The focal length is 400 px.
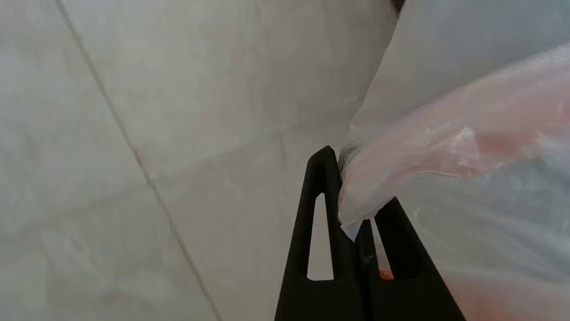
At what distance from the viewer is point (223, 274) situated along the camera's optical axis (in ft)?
1.180

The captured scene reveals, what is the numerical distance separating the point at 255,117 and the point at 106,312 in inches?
8.89

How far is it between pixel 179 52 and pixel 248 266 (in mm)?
190

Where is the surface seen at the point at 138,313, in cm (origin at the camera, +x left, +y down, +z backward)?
(13.5, 14.2, -36.7)

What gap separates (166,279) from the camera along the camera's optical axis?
1.179 feet

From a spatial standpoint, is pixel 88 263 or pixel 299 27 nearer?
pixel 299 27

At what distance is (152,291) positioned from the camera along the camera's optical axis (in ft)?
1.189

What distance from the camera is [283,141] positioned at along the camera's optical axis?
332mm

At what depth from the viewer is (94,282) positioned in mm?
359

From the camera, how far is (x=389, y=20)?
0.314 metres

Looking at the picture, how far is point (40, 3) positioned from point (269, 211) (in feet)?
0.766

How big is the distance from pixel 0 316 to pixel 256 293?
0.232 meters

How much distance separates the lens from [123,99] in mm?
322

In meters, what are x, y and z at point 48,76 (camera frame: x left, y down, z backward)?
(0.182, -0.064, -0.317)

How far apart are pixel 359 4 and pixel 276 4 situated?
0.209 ft

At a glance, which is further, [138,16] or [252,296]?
[252,296]

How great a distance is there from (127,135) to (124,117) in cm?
1.4

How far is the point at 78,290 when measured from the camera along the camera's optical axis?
0.361m

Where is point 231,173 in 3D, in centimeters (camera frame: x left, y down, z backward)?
(4.5, 1.1, -33.8)

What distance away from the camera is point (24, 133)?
0.328 m

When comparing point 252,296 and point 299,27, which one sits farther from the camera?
point 252,296
